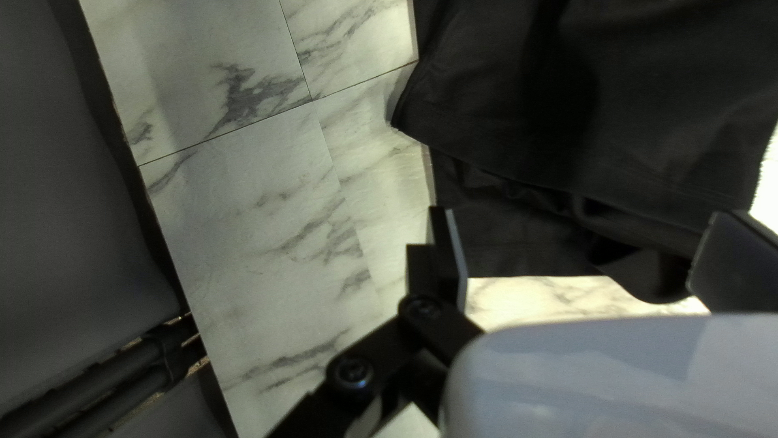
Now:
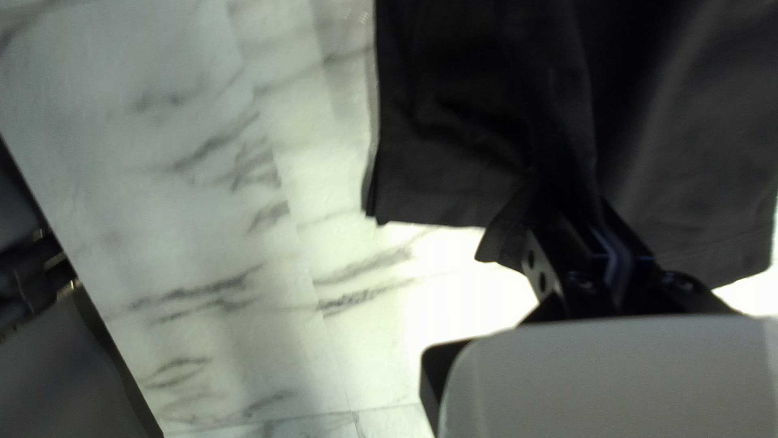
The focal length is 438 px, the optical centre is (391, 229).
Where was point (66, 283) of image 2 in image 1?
[194, 360]
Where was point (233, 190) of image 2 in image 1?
[326, 263]
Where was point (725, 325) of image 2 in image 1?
on the gripper
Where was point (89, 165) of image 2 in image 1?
[221, 254]
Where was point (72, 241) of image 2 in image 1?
[204, 319]
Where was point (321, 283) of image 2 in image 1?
hidden
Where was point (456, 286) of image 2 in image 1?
hidden
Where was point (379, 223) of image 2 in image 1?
hidden
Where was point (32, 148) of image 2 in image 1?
[183, 246]
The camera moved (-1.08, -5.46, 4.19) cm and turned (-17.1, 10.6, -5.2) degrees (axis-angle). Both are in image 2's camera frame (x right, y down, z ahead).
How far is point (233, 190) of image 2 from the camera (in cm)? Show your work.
Match in image 1: (326, 263)
Lens distortion: small
Without the rotation = (326, 263) rotated by (17.1, -10.6, 5.2) degrees = (240, 118)
Shift in y = 118 - 190 = -72 px
Pixels from centre = 118 - 229 = -111 px
Depth = (focal length · move down - pixels from centre · move ahead) / shift = (438 · (-5.46) - (-111) · 4.19) / (-72) = (-2391.48 - (-465.09)) / (-72) = -1926.39 / (-72) = 26.8 cm
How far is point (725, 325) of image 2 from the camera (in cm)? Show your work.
Match in image 1: it moves with the camera, so can't triangulate
Depth by eye ≈ 7.6 cm
